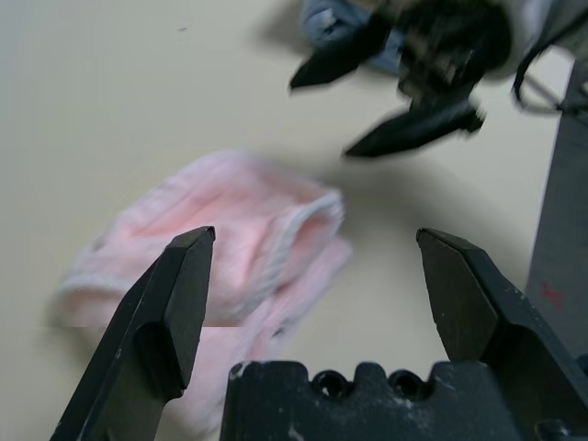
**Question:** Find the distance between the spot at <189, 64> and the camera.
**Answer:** 35.7 cm

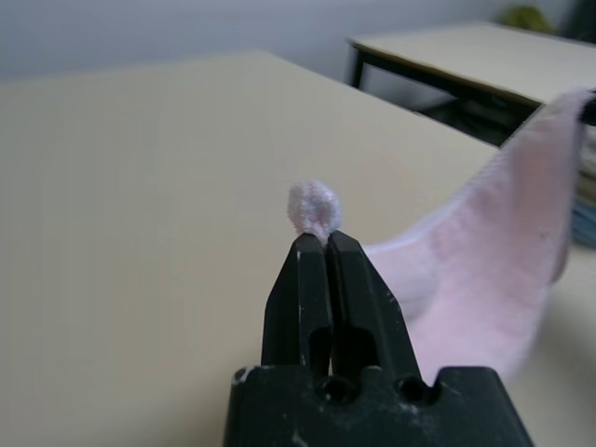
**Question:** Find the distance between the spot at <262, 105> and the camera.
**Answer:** 71.4 cm

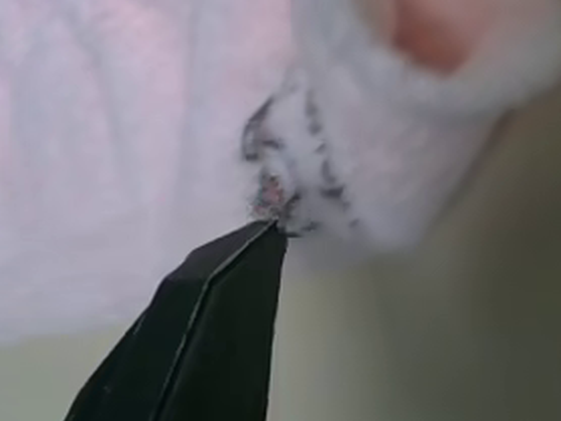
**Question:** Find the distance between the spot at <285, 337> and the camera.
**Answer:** 19.4 cm

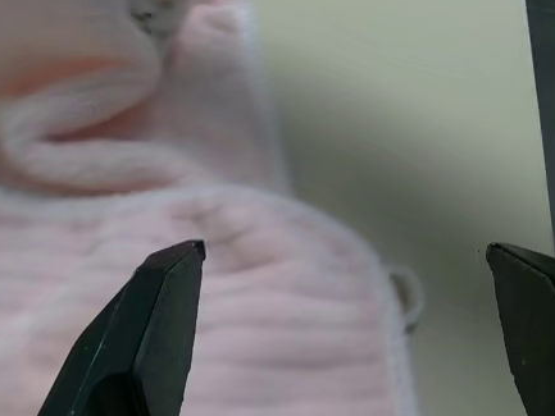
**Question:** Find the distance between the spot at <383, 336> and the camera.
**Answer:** 18.5 cm

